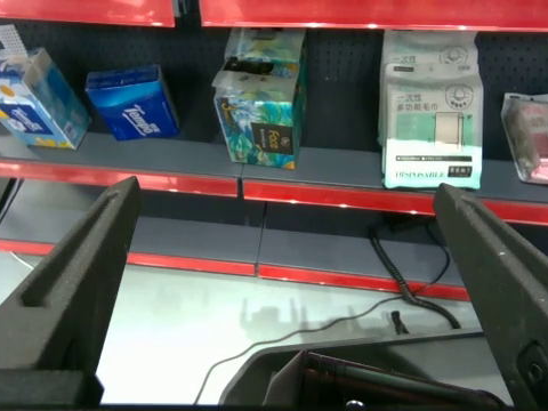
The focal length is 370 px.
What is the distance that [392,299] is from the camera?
112.5cm

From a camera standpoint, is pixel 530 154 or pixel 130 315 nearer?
pixel 530 154

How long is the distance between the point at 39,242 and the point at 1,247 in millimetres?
183

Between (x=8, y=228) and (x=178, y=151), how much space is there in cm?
79.3

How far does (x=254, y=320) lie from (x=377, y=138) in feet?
2.137

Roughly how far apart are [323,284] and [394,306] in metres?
0.219

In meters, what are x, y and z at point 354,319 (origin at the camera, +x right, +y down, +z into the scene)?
(0.239, 0.337, 1.112)

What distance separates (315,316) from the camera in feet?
3.681

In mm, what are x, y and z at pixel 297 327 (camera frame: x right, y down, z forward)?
(71, 363, 1115)

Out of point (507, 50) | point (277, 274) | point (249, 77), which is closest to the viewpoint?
point (249, 77)

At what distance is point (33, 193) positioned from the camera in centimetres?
124.6

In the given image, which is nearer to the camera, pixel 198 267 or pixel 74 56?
pixel 74 56

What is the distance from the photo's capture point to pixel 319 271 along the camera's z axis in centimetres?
105.7

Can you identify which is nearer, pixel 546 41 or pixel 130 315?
pixel 546 41

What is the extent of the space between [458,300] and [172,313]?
850 millimetres

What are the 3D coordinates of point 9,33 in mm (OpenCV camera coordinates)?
(-487, -317, 681)

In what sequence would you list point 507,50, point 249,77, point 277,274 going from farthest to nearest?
point 277,274, point 507,50, point 249,77

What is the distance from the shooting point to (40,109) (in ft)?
2.349

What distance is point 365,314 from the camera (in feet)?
3.657

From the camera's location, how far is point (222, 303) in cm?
115.4

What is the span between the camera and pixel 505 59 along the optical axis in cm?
80.0

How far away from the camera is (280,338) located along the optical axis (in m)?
1.106

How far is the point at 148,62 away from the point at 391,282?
84.7 centimetres
